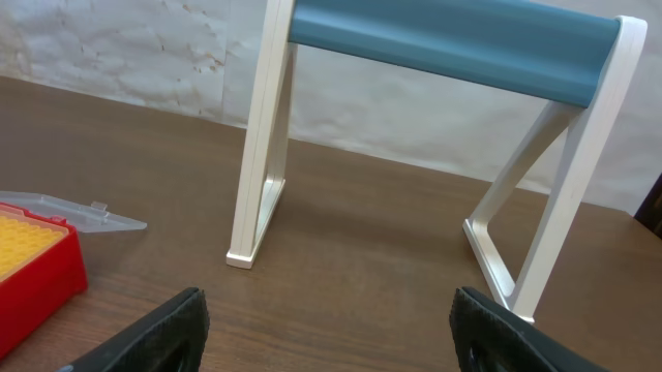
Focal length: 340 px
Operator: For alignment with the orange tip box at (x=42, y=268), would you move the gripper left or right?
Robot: Left.
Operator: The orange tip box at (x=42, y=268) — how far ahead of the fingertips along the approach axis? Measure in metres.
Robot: 0.101 metres.
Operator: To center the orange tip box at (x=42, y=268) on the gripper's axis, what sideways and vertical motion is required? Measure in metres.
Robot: Left: 0.200 metres; down: 0.086 metres.
